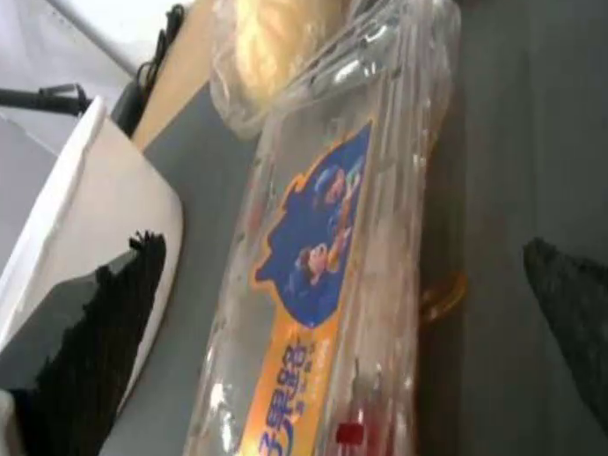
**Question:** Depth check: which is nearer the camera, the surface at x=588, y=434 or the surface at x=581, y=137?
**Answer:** The surface at x=588, y=434

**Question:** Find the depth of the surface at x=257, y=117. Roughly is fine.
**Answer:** 27 cm

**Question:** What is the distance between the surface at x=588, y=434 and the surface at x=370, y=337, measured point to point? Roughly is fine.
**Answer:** 6 cm

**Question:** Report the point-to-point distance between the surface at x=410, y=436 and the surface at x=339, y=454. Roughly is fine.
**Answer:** 2 cm

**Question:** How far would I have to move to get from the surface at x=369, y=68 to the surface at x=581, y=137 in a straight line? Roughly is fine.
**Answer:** 8 cm

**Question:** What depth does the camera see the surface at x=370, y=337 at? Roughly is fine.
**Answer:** 12 cm

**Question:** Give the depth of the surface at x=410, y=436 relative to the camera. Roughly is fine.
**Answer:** 11 cm

